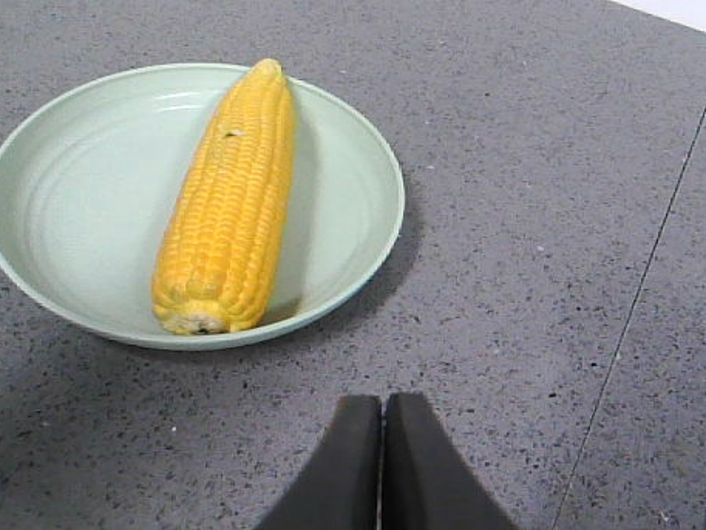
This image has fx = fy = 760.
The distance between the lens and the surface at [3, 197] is 35.9cm.
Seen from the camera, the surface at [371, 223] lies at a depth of 38.1cm.
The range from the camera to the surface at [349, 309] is 35.9cm.
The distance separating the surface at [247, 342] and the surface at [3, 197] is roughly 13.9cm.
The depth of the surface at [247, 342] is 31.7cm.
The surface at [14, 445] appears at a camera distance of 29.9cm.
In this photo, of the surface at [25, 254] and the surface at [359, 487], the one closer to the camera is the surface at [359, 487].
